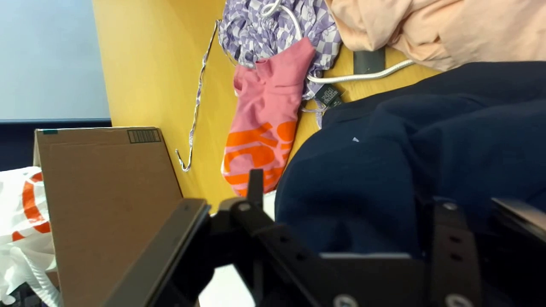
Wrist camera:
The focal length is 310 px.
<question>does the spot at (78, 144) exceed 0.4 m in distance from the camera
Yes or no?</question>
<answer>Yes.</answer>
